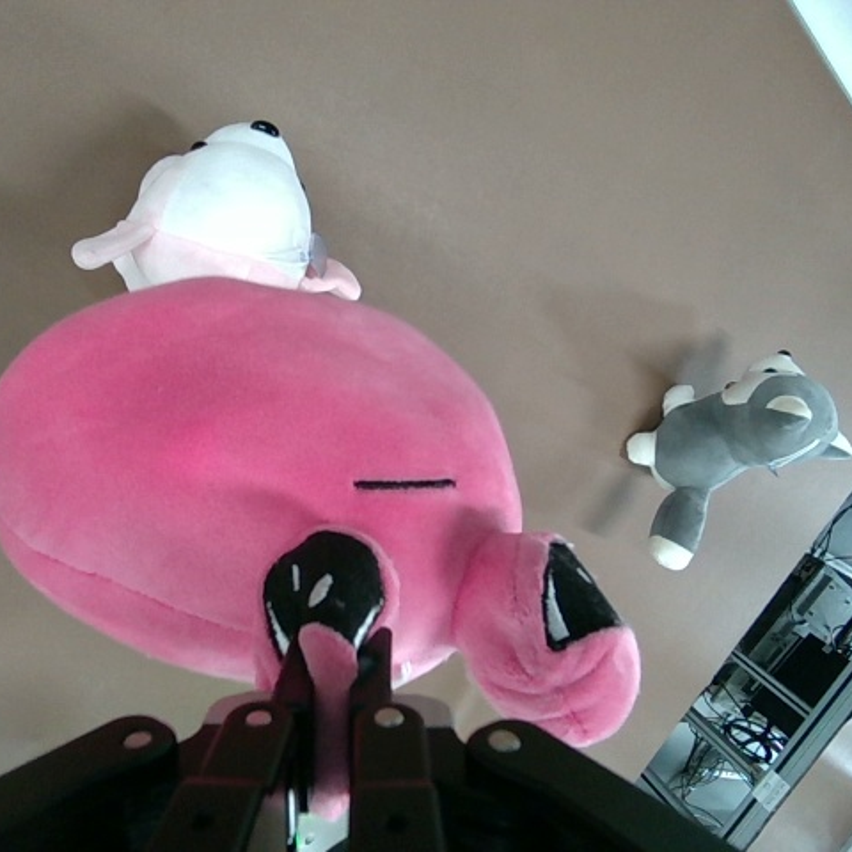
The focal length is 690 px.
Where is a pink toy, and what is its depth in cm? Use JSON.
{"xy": [233, 471], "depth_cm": 18.0}
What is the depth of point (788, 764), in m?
1.49
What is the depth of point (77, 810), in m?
0.10
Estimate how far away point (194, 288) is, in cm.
20.5
